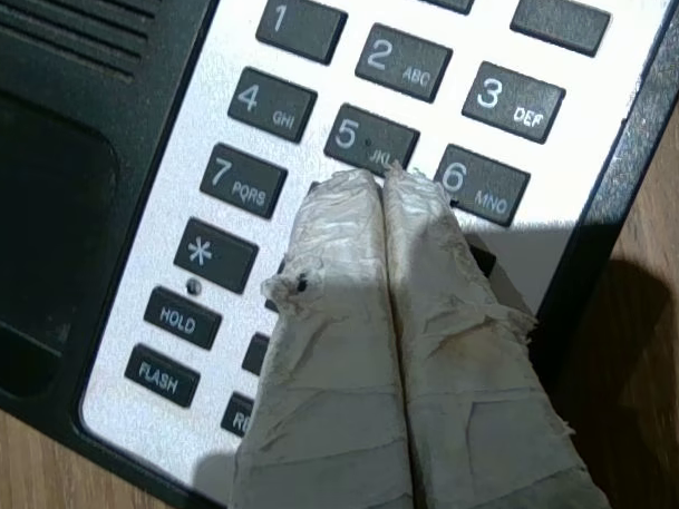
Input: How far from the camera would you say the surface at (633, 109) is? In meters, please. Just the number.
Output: 0.112
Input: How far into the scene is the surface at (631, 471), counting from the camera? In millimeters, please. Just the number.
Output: 153
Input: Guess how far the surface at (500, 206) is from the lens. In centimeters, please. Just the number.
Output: 11.7
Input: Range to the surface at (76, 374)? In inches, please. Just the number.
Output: 5.4
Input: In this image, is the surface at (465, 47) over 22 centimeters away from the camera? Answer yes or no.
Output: no
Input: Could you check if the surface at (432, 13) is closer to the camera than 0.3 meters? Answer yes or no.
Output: yes
